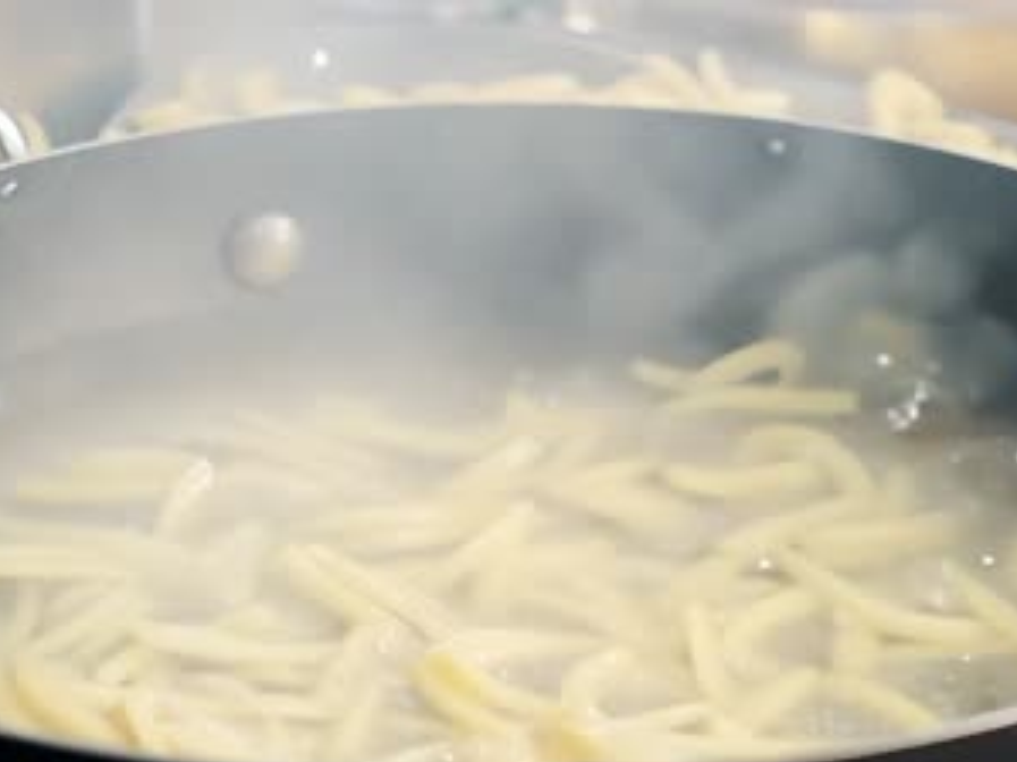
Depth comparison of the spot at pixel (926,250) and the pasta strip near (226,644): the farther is the spot at pixel (926,250).
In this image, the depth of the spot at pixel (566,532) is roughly 61 cm.
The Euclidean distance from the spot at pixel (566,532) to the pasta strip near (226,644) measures 9 cm.
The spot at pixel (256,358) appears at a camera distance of 68 cm.
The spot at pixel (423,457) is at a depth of 64 cm.
